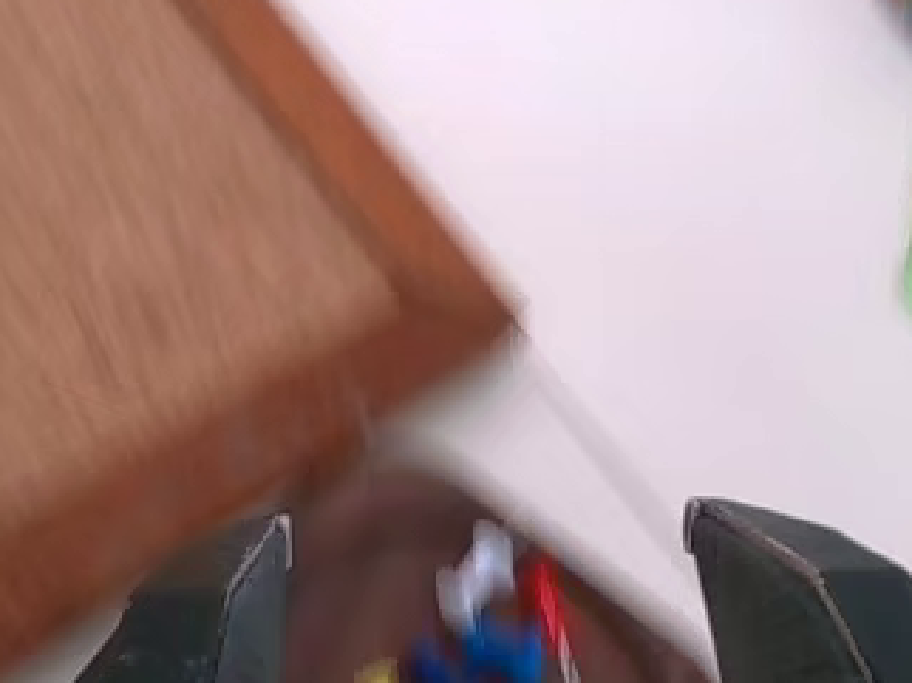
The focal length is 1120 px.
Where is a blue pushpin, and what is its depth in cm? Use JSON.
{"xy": [502, 653], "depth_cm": 18.1}
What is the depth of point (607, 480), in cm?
22.2
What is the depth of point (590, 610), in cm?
19.3
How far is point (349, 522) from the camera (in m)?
0.18
